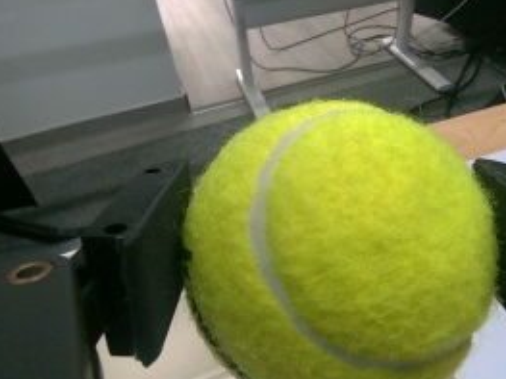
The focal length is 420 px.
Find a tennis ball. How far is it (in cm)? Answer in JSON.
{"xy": [339, 237], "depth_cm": 7.5}
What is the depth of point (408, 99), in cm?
178.9
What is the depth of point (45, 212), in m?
1.381
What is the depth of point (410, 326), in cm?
7.7
